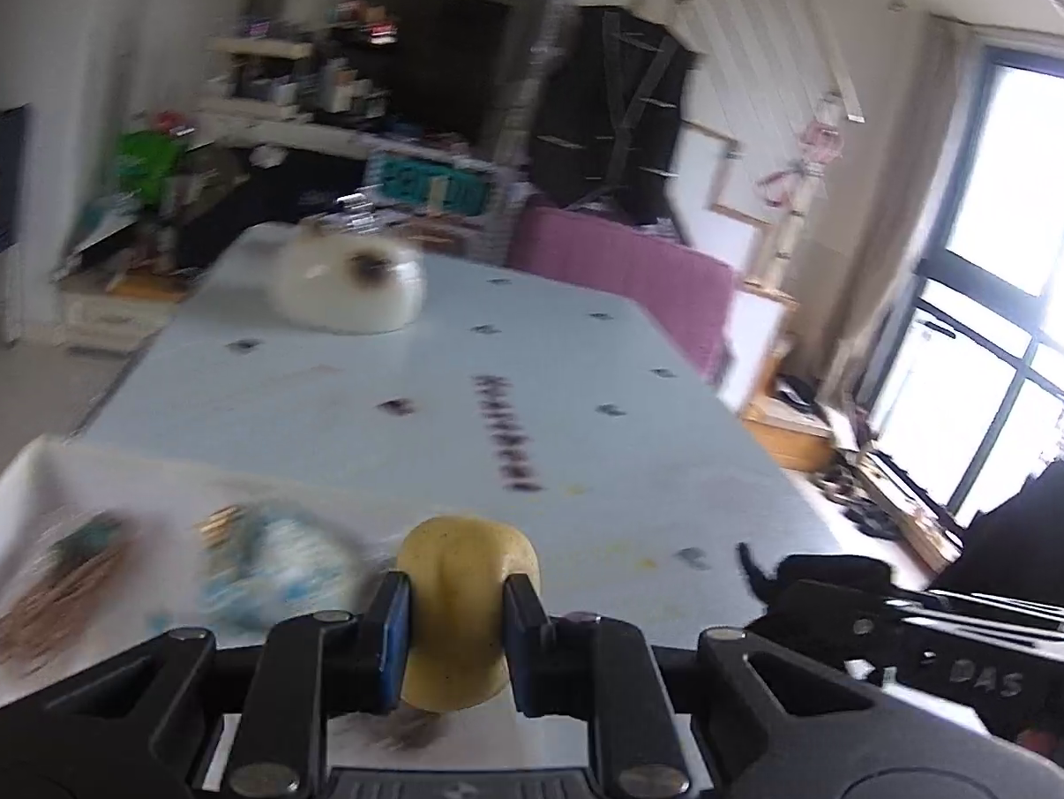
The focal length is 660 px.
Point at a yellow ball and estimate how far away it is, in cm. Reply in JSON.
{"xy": [457, 561], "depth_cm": 14.9}
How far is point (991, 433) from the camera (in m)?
1.995
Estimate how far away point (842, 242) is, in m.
2.574
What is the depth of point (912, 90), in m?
2.185
